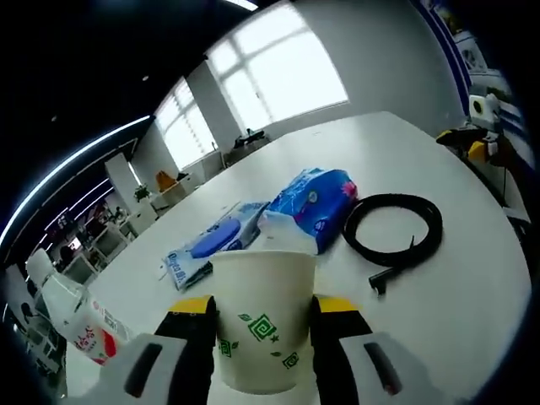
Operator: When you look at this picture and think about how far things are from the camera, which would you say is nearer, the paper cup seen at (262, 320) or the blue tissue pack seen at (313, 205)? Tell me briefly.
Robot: That would be the paper cup.
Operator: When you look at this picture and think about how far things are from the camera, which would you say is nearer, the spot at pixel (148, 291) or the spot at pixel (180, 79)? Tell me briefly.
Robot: That would be the spot at pixel (148, 291).
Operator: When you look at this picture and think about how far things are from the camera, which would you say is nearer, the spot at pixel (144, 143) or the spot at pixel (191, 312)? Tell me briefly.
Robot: That would be the spot at pixel (191, 312).
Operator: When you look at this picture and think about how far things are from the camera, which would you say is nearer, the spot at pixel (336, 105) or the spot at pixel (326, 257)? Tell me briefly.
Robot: That would be the spot at pixel (326, 257).
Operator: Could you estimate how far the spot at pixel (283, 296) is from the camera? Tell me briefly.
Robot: Somewhere near 0.086 m.
